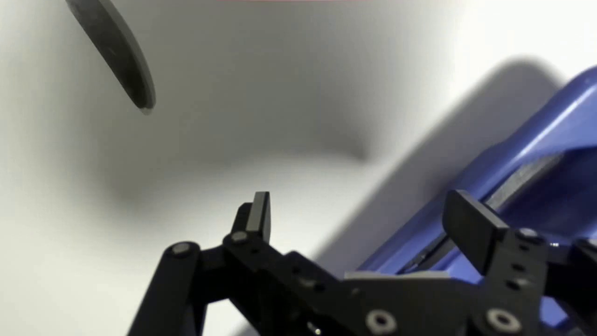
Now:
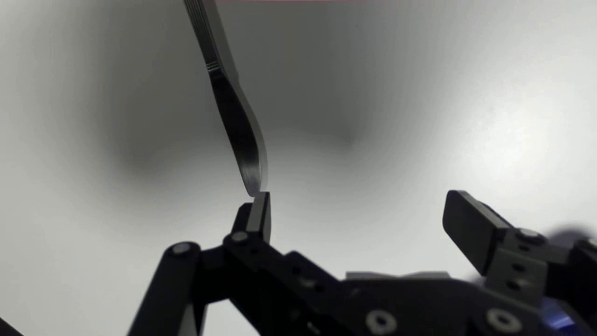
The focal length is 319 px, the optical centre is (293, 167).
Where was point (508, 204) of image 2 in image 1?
[434, 45]
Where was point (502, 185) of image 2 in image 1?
[421, 23]
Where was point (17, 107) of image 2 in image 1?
out of view
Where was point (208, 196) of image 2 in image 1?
[97, 121]
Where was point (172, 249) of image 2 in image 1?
on the gripper
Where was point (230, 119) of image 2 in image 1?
[85, 15]
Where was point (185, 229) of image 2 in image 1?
[88, 167]
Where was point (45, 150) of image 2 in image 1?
out of view
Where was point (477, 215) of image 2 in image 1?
on the gripper
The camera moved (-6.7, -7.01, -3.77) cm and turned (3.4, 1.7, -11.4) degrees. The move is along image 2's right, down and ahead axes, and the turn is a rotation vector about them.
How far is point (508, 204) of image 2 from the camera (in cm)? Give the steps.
In image 1: (434, 45)
Lens distortion: small
Corrected for the turn = (434, 45) rotated by (-3.4, -1.7, 11.4) degrees = (439, 96)
Disparity in y = 96 − 204 = -108 px
Pixels from centre = 96 − 167 = -71 px
Depth = (focal length × move down − pixels from centre × move ahead) ÷ disparity = (319 × (-7.01) − (-71) × (-3.77)) ÷ (-108) = (-2236.19 − 267.67) ÷ (-108) = -2503.86 ÷ (-108) = 23.2 cm
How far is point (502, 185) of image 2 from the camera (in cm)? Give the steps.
In image 1: (421, 23)
Lens distortion: small
Corrected for the turn = (421, 23) rotated by (-3.4, -1.7, 11.4) degrees = (431, 73)
Disparity in y = 73 − 185 = -112 px
Pixels from centre = 73 − 167 = -94 px
Depth = (focal length × move down − pixels from centre × move ahead) ÷ disparity = (319 × (-7.01) − (-94) × (-3.77)) ÷ (-112) = (-2236.19 − 354.38) ÷ (-112) = -2590.57 ÷ (-112) = 23.1 cm
